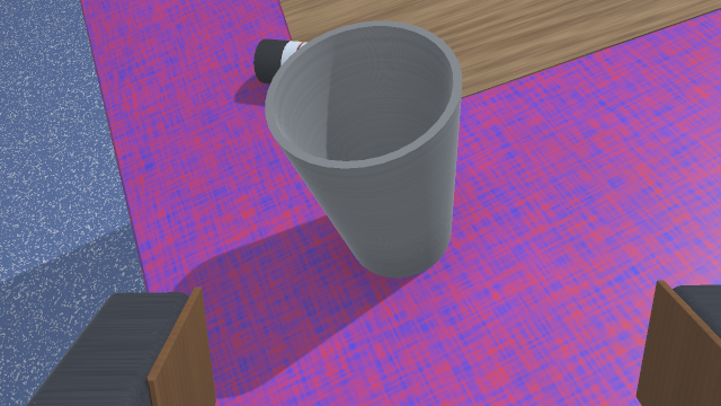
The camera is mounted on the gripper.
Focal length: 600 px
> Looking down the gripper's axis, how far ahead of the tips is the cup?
17.5 cm.
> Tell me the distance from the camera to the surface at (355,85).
25.1 cm.
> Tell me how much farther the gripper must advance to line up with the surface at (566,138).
21.1 cm.
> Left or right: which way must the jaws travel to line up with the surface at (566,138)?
Right.
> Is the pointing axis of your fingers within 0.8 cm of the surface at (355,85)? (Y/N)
N.
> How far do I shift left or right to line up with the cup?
0.8 cm to the left.
